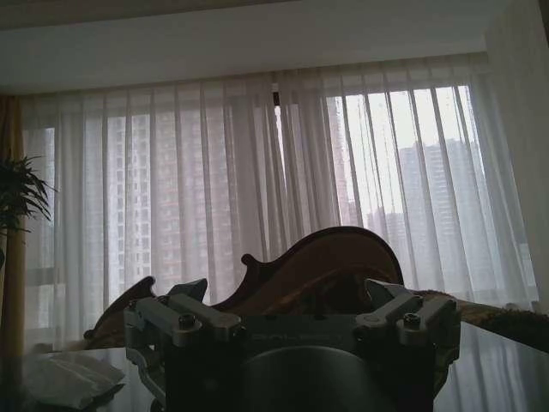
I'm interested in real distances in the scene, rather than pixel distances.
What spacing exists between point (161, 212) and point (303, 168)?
3.485ft

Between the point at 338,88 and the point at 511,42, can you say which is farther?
the point at 338,88

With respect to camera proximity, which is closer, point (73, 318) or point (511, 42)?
point (511, 42)

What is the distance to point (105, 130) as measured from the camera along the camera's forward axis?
2499mm

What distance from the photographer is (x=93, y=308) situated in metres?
2.30

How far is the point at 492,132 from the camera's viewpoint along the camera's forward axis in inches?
95.62

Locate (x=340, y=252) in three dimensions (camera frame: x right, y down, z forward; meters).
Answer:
(0.349, 0.225, 1.690)

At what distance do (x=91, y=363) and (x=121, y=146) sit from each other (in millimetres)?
2362

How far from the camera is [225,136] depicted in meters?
2.47

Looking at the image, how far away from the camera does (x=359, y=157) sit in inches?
96.03

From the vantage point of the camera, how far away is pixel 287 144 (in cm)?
246.5

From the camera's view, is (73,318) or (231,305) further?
(73,318)

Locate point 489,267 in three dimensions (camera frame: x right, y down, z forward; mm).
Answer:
(1488, 405, 2275)

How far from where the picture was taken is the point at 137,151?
2465 millimetres

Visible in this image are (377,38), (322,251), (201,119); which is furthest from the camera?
(201,119)

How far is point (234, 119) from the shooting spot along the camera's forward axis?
2.49 m

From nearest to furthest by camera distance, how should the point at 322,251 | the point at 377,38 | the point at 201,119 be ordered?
1. the point at 322,251
2. the point at 377,38
3. the point at 201,119

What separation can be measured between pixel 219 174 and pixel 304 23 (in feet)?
3.68

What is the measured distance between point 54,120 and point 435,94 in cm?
287.8

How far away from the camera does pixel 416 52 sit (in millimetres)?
2231

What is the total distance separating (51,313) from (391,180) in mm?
2574

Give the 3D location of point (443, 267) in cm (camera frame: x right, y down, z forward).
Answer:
(117.1, 40.5, 228.1)

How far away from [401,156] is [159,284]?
1.94 metres
